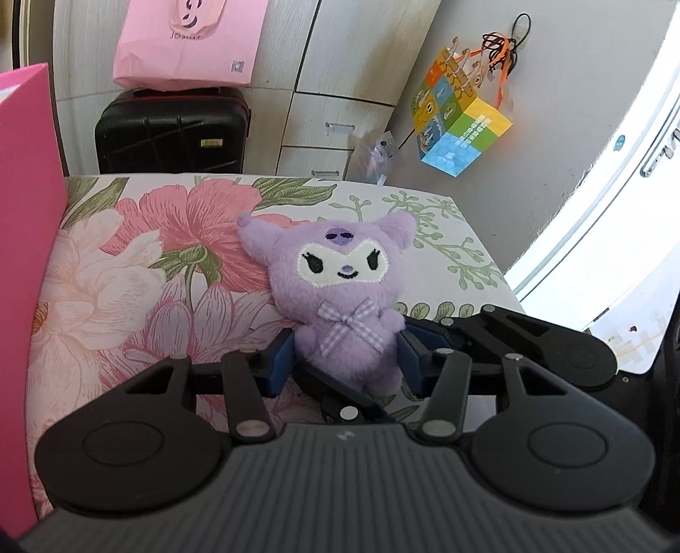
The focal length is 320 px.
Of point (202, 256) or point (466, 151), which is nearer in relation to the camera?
point (202, 256)

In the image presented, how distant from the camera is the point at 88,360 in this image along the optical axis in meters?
0.118

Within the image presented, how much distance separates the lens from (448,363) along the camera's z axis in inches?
3.72

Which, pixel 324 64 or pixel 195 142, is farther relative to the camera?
pixel 324 64

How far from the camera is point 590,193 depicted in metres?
0.445

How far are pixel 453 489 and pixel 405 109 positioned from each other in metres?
1.032

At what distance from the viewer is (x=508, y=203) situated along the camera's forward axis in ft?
1.904

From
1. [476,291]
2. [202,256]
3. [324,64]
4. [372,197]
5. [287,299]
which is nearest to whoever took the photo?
[287,299]

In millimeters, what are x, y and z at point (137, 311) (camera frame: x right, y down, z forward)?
(-113, 26, 146)

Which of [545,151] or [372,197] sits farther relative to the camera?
[545,151]

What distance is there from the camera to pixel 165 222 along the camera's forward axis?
190mm

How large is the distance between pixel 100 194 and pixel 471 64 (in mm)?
702

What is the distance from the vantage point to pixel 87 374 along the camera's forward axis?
11.3cm

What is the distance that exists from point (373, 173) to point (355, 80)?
303mm

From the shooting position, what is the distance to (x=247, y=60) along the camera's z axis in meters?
0.541

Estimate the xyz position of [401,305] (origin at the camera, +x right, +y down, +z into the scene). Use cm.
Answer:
(3.9, 2.7, 20.9)

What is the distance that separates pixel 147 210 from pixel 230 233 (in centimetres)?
6.6

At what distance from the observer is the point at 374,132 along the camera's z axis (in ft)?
3.268

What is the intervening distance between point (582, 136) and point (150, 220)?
0.628 metres

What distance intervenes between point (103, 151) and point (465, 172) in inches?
32.30

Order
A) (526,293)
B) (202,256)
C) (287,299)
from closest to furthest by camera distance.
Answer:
(287,299) < (202,256) < (526,293)

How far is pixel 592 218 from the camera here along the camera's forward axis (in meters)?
0.499

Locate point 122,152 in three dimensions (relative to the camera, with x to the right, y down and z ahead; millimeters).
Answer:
(-466, -238, 520)
